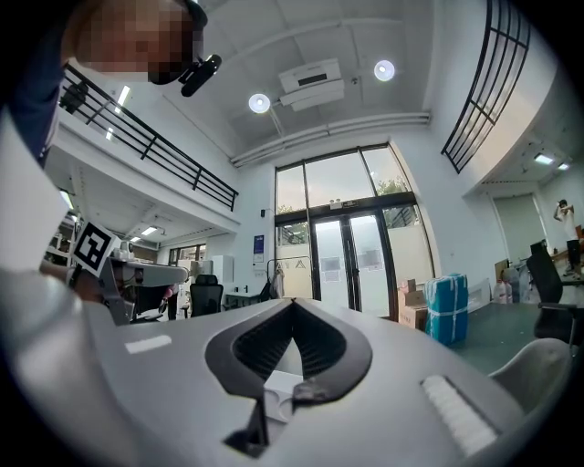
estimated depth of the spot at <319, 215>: 3.1 m.
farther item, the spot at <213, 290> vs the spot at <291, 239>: The spot at <291, 239>.
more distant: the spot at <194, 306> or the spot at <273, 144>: The spot at <273, 144>.
